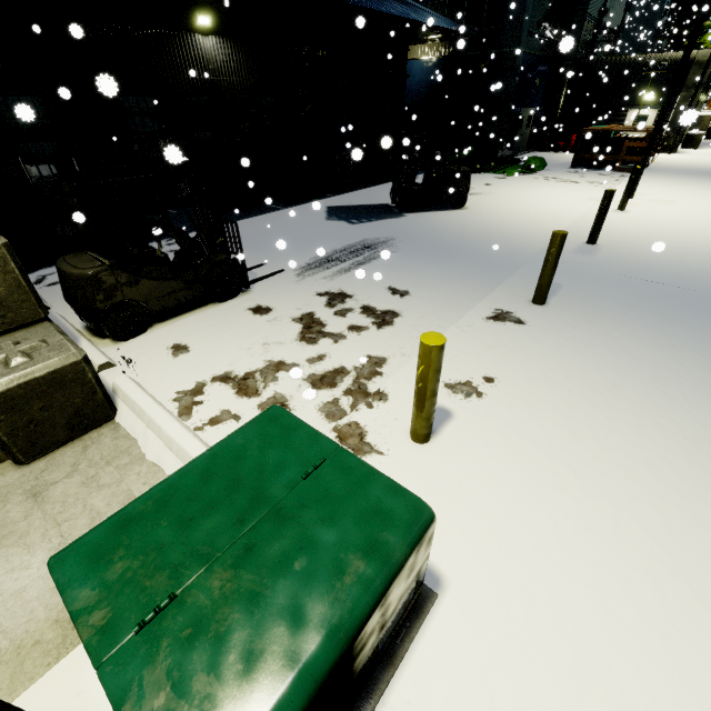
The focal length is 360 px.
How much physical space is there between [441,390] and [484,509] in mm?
1489

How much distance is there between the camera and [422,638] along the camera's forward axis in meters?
2.22

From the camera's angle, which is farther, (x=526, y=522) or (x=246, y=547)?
(x=526, y=522)

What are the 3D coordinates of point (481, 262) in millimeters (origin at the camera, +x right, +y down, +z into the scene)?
(2793, -2055, 7875)

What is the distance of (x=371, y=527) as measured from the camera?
1728mm

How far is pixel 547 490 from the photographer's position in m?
3.06

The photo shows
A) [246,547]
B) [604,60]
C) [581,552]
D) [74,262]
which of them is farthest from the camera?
[604,60]

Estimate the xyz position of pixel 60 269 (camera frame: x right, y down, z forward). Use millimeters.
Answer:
(-4074, -1189, 4910)

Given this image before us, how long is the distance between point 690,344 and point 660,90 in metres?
26.5

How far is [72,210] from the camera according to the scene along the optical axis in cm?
511

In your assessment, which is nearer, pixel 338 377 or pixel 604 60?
pixel 338 377

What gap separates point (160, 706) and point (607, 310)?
22.1 feet

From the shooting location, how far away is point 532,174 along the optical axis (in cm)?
1725

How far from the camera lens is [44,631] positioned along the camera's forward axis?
2.51 meters

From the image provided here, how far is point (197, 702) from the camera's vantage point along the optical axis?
1231 mm

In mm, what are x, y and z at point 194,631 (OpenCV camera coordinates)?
(-631, 1086, 1398)

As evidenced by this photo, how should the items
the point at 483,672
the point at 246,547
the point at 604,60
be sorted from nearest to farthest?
the point at 246,547
the point at 483,672
the point at 604,60

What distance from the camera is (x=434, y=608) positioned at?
2352 millimetres

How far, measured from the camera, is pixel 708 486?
305 centimetres

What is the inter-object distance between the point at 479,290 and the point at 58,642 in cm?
689

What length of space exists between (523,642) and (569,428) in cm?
210

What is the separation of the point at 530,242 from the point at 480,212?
3096 mm

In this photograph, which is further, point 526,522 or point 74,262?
point 74,262
